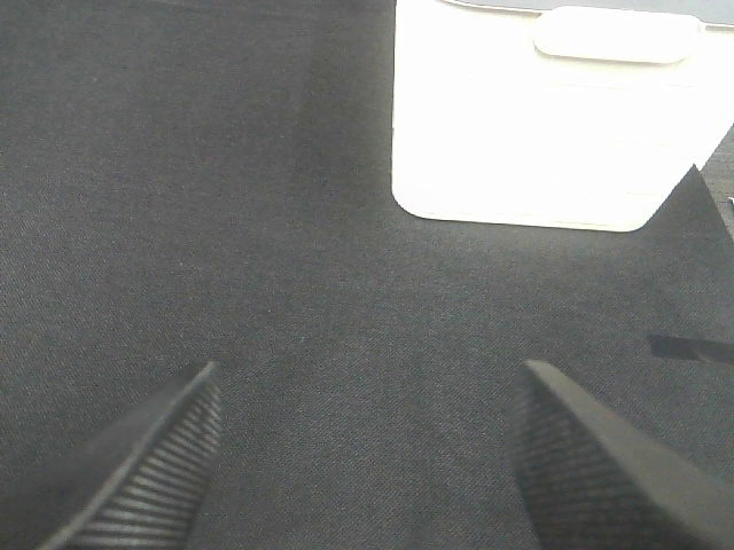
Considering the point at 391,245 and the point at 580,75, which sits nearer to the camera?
the point at 580,75

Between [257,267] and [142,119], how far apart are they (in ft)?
0.675

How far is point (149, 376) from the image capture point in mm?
382

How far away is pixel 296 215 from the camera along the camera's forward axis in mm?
477

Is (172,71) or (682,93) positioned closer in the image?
(682,93)

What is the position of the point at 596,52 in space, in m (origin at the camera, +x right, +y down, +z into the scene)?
(0.134, -0.119, 0.338)

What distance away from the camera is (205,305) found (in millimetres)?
418

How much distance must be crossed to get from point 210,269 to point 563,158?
10.80 inches

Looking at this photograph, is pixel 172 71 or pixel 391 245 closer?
pixel 391 245

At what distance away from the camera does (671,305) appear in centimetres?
44.8

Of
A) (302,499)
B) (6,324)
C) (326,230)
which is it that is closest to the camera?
(302,499)

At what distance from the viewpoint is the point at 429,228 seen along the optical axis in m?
0.479

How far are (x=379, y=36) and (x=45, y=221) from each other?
39.7cm

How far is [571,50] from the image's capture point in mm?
337

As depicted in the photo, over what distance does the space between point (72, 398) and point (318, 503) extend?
170 millimetres

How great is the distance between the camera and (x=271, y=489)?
0.344 metres

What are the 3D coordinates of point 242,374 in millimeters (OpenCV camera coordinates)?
(-84, 80, 387)

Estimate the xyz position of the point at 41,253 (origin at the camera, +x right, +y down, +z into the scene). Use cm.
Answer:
(-24.5, -0.1, 43.6)

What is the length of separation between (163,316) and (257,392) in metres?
0.091

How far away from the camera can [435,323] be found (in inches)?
16.65

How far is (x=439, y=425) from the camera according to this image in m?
0.375

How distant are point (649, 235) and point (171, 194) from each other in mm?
406

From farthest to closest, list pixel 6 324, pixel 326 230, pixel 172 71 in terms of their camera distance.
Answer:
pixel 172 71
pixel 326 230
pixel 6 324
